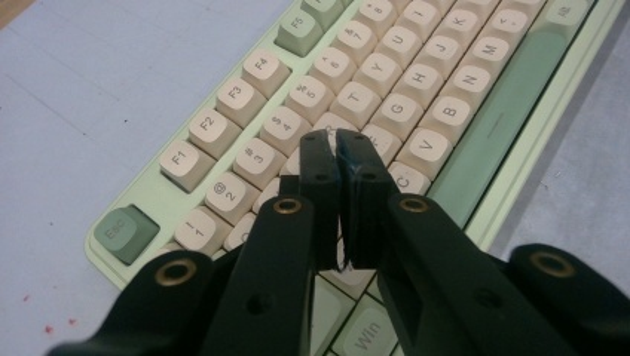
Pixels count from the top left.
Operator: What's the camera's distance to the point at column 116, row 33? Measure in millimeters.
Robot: around 237 millimeters
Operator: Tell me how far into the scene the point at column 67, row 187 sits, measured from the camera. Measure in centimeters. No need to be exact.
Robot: around 19 centimeters
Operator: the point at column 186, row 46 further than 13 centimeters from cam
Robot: yes
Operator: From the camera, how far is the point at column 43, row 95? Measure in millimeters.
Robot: around 224 millimeters
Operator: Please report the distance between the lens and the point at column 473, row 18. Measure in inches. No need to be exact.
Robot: around 6 inches
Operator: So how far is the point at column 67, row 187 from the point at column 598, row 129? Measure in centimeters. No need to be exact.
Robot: around 28 centimeters
